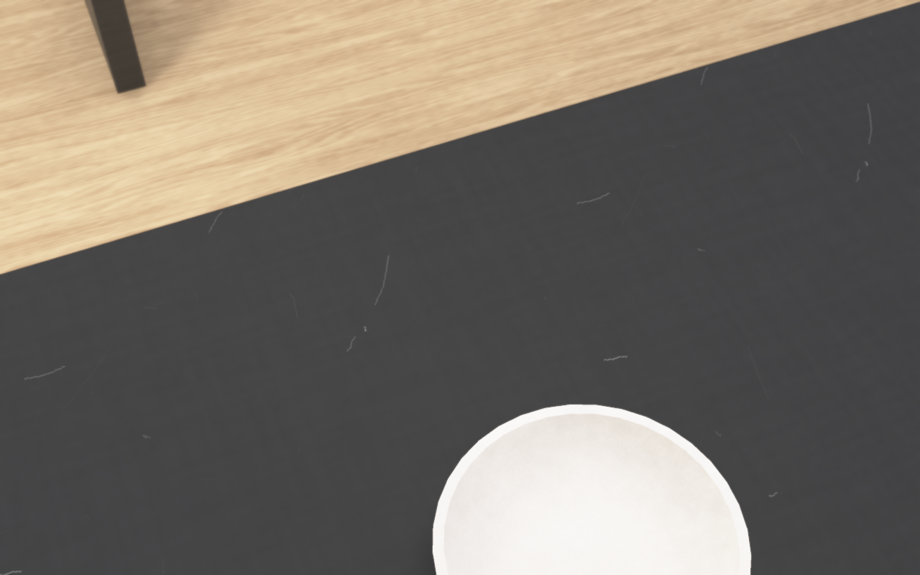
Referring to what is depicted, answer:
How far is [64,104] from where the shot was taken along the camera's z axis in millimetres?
1451

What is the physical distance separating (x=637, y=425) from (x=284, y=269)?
134 mm

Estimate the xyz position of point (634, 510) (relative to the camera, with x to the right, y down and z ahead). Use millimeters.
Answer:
(51, 65, 364)

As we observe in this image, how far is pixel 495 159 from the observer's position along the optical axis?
17.81 inches

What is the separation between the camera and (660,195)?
443 mm

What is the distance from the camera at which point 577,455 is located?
1.208 ft

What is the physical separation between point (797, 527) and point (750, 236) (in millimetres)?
110

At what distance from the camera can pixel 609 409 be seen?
364 mm

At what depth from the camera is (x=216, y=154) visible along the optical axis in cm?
140.7

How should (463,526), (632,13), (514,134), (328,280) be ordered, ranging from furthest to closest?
1. (632,13)
2. (514,134)
3. (328,280)
4. (463,526)

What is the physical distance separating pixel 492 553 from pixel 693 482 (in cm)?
6.1

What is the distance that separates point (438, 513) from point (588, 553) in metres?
0.047

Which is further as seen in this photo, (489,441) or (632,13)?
(632,13)

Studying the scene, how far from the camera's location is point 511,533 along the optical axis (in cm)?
35.9

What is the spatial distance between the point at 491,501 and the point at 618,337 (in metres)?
0.078

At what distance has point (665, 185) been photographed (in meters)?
0.446

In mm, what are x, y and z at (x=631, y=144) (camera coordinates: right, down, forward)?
(63, -53, 458)

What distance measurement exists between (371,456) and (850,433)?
5.83 inches

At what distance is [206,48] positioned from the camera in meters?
1.511

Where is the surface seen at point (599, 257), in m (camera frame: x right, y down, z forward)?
(0.048, -0.010, 0.426)

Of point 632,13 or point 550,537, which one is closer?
point 550,537

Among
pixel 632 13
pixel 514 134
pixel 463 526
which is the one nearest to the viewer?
pixel 463 526
